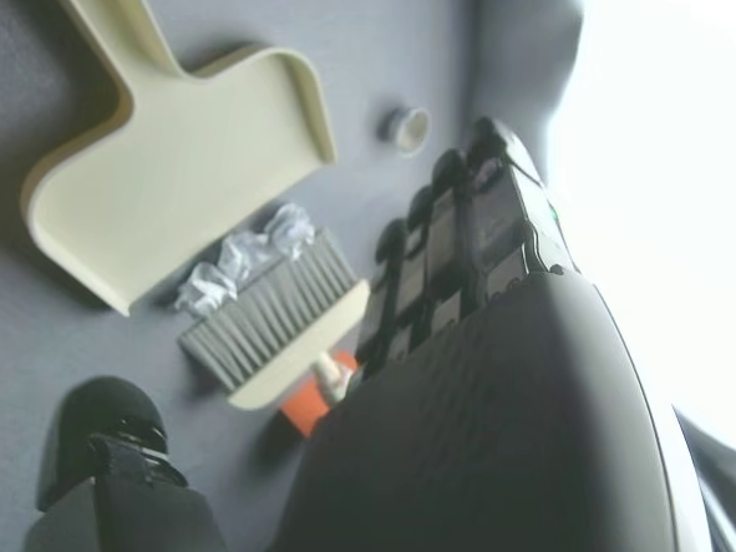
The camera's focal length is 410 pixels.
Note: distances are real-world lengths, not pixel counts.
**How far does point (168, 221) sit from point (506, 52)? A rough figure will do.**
Roughly 32 centimetres

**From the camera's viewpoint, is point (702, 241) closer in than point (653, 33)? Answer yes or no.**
No

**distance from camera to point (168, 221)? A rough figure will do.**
Roughly 26 centimetres

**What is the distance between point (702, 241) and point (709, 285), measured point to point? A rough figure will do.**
Roughly 6 centimetres

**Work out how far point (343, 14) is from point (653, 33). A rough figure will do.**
Roughly 24 centimetres

